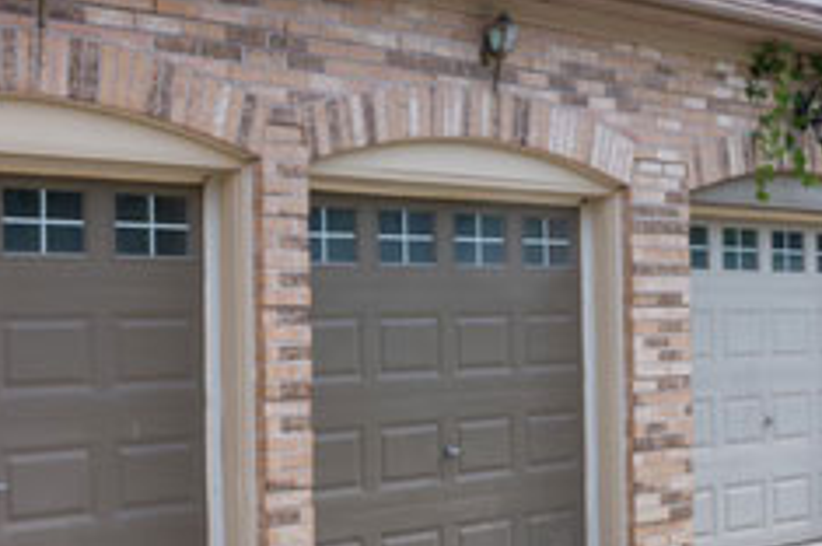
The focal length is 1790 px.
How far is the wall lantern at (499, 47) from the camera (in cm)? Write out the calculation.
Edges: (504, 12), (491, 80)
True span ≈ 36.2 cm
Span in pixels = √((504 - 491)² + (80 - 12)²) = 69 px
Distance from the camera = focal length · true span / span in pixels = 1790 · 36.2 / 69 = 939.1 cm
